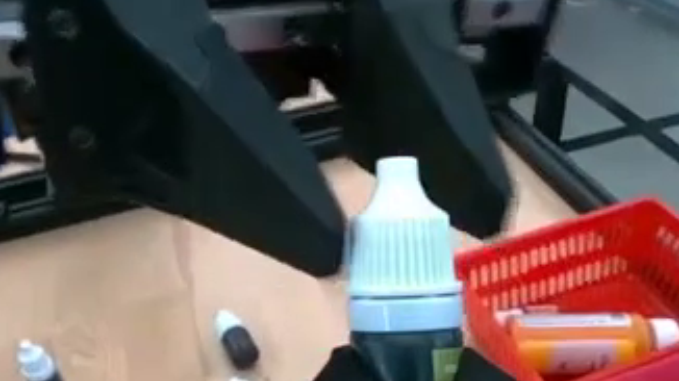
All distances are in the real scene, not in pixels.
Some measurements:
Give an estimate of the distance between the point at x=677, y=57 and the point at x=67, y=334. 2638 millimetres.
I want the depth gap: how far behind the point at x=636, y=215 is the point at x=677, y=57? 2142 millimetres.
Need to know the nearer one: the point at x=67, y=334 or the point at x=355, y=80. The point at x=355, y=80.
